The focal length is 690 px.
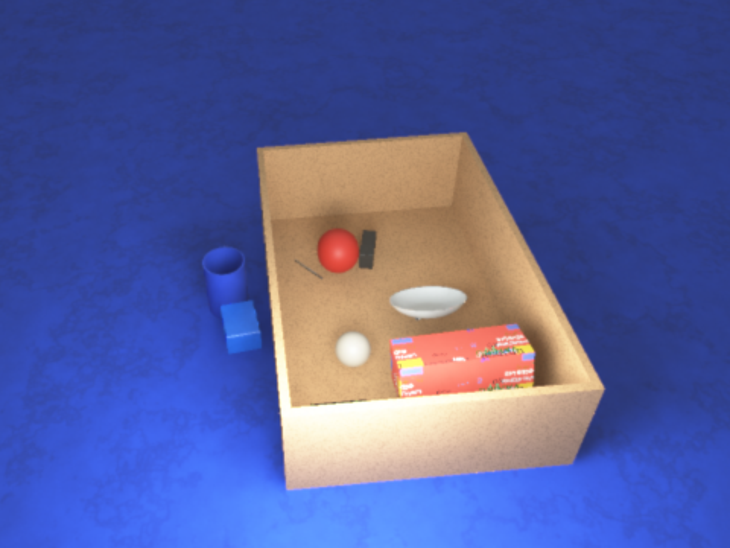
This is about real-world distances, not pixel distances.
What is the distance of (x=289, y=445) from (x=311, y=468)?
6.4 centimetres

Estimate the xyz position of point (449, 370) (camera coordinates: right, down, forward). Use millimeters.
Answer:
(110, 127, 940)

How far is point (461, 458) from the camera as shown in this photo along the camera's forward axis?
0.965 meters

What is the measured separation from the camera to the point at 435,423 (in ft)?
2.947

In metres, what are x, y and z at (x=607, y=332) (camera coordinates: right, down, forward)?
(0.397, 0.095, 1.202)

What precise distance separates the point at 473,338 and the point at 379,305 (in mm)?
272

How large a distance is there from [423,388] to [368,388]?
156 millimetres

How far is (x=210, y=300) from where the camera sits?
1160mm

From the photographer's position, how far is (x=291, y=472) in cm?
92.7

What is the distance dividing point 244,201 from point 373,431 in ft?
2.255

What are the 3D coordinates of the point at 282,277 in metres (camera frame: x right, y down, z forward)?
(-0.152, 0.007, 1.254)

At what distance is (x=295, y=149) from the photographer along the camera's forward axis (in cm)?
127.0

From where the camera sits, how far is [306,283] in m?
1.246

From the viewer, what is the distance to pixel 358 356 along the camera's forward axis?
1079 mm

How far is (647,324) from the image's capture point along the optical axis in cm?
121.9

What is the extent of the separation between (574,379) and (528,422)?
3.44 inches

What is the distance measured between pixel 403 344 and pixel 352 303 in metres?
0.259

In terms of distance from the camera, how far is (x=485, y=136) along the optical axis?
1.634 meters
